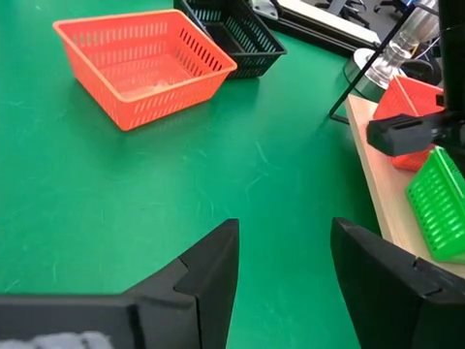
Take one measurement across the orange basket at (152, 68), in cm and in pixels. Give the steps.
Actual span ≈ 14.7 cm
Opposite edges: (79, 81), (203, 33)
Span in the image = sqrt((203 - 79)^2 + (81 - 33)^2) = 133 px
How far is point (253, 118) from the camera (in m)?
0.402
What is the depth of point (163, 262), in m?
0.255
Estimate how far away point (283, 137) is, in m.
0.403
